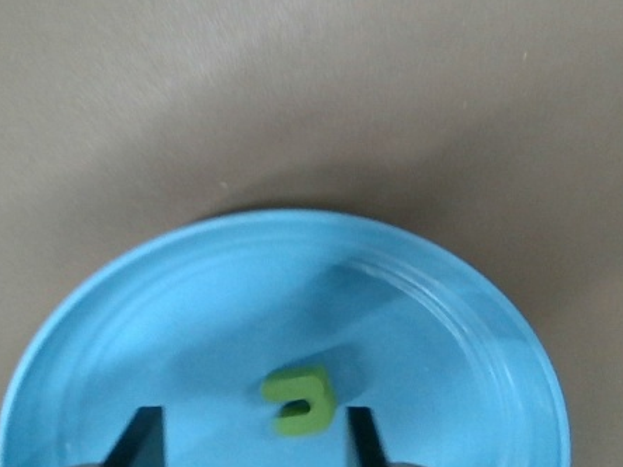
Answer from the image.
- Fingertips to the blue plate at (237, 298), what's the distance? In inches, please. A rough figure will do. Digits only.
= 2
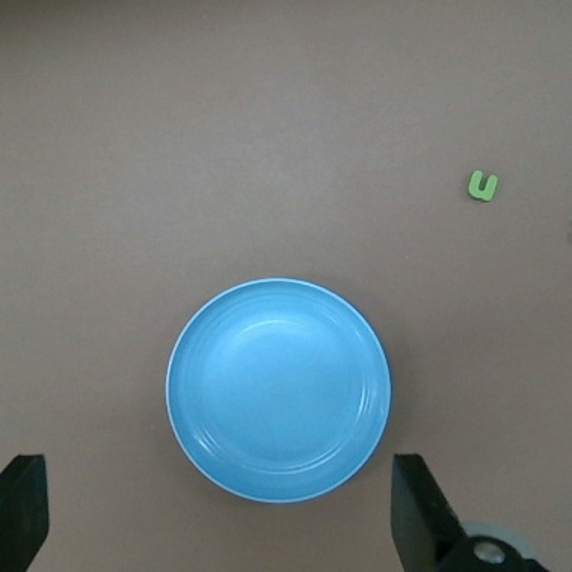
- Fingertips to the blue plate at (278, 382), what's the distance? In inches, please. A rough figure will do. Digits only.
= 15
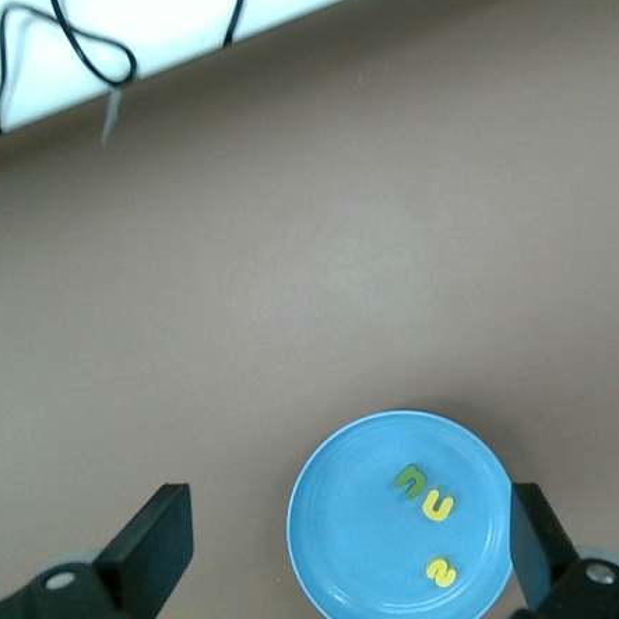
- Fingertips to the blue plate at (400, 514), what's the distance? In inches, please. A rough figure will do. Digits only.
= 13
